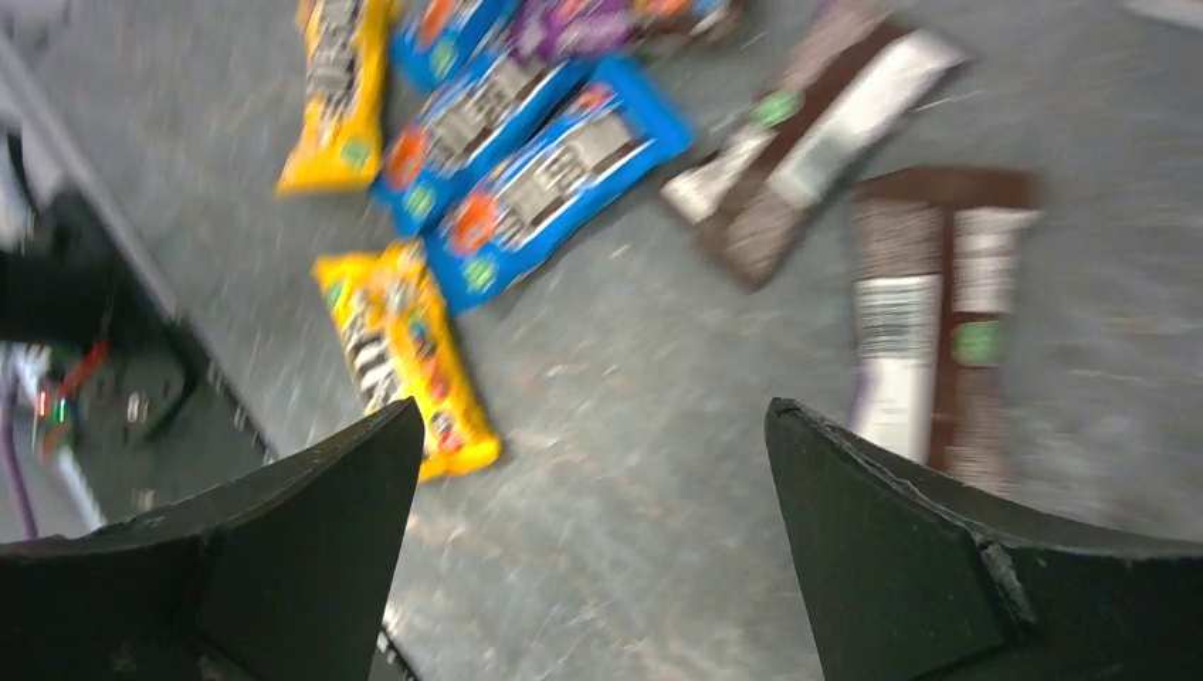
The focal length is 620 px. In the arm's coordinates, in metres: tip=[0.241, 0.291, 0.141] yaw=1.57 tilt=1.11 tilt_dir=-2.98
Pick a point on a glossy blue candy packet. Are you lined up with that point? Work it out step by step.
Glossy blue candy packet: at (453, 27)
Where the gripper would land if lowered vertically: (685, 435)
Error right in the image ~ -0.110 m
Error up in the image ~ 0.209 m
Image right, in the arm's axes = (cos(yaw), sin(yaw)) = (cos(1.57), sin(1.57)) = (0.001, 1.000)
Image up, in the arm's axes = (-sin(yaw), cos(yaw)) = (-1.000, 0.001)
Move = error right * image right + error up * image up = -0.110 * (0.001, 1.000) + 0.209 * (-1.000, 0.001) = (-0.209, -0.110) m
Target = tip + move = (0.241, 0.291) + (-0.209, -0.110) = (0.032, 0.181) m
Distance to move = sqrt((-0.209)**2 + (-0.110)**2) = 0.236 m
Lined up (within 0.02 m)? 0.236 >= 0.02, so no
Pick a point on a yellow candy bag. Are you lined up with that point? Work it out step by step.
Yellow candy bag: at (382, 294)
Where the gripper would land if lowered vertically: (685, 435)
Error right in the image ~ -0.147 m
Error up in the image ~ 0.071 m
Image right, in the arm's axes = (cos(yaw), sin(yaw)) = (cos(1.57), sin(1.57)) = (0.001, 1.000)
Image up, in the arm's axes = (-sin(yaw), cos(yaw)) = (-1.000, 0.001)
Move = error right * image right + error up * image up = -0.147 * (0.001, 1.000) + 0.071 * (-1.000, 0.001) = (-0.071, -0.147) m
Target = tip + move = (0.241, 0.291) + (-0.071, -0.147) = (0.170, 0.144) m
Distance to move = sqrt((-0.071)**2 + (-0.147)**2) = 0.163 m
Lined up (within 0.02 m)? 0.163 >= 0.02, so no
